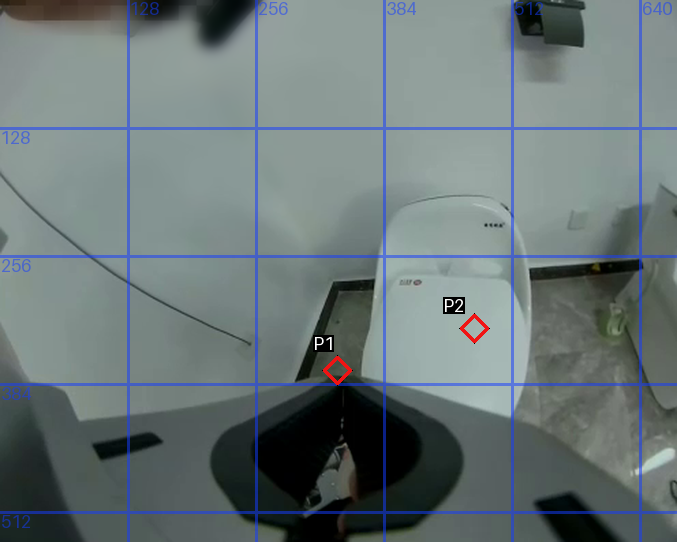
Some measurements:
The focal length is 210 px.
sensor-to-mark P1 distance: 93cm
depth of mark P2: 40cm
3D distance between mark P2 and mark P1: 71cm
